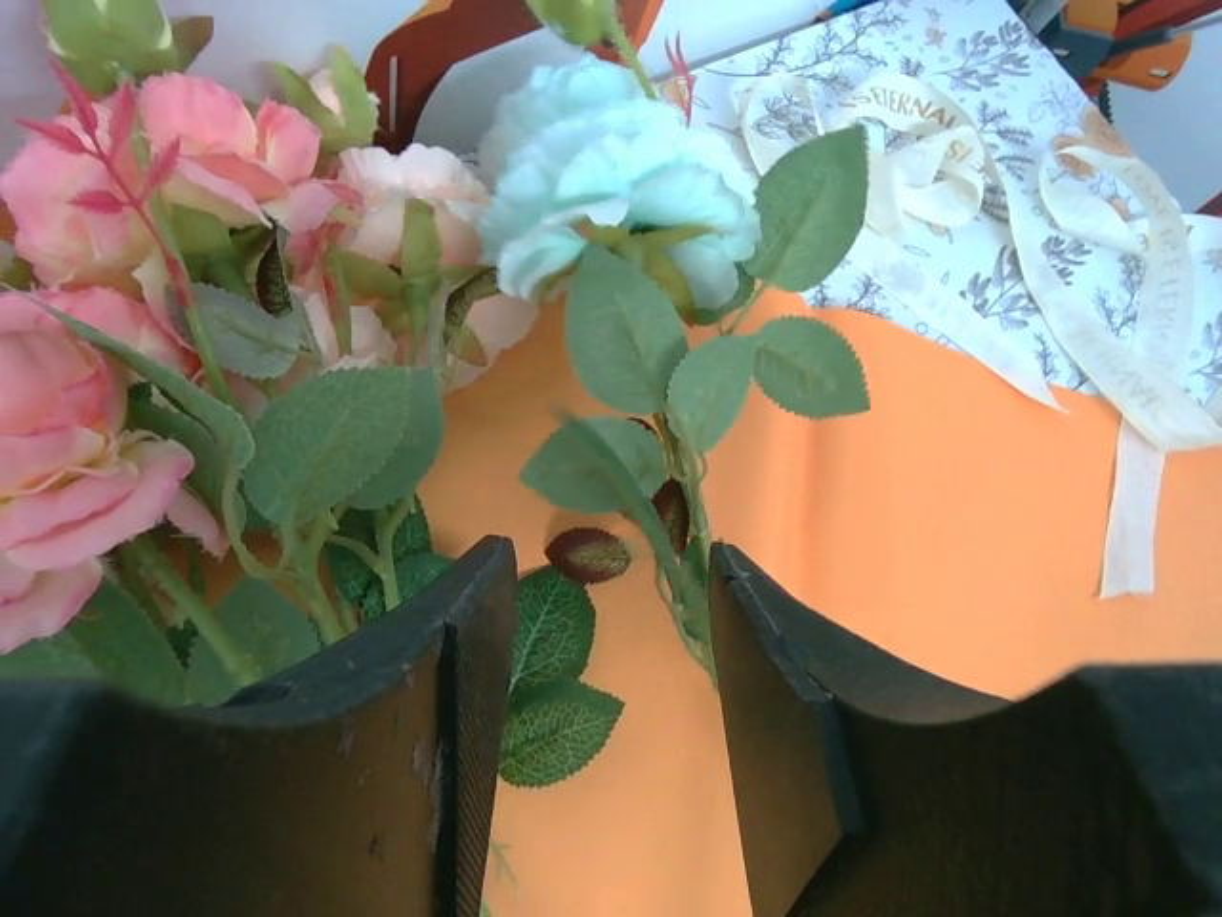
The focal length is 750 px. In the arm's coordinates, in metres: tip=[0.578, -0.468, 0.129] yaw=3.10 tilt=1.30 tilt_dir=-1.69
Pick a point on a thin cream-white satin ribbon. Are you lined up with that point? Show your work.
Thin cream-white satin ribbon: at (1161, 302)
Going straight down, the gripper lands at: (528, 637)
Gap right in the image ≈ 0.320 m
Gap up in the image ≈ 0.188 m
Image right, in the arm's axes = (cos(yaw), sin(yaw)) = (cos(3.10), sin(3.10)) = (-0.999, 0.042)
Image up, in the arm's axes = (-sin(yaw), cos(yaw)) = (-0.042, -0.999)
Move = gap right × image right + gap up × image up = 0.320 × (-0.999, 0.042) + 0.188 × (-0.042, -0.999) = (-0.328, -0.174) m
Goal = tip + move = (0.578, -0.468) + (-0.328, -0.174) = (0.250, -0.642) m
Distance to move = √((-0.328)² + (-0.174)²) = 0.371 m
Lined up (within 0.02 m)? 0.371 ≥ 0.02, so no
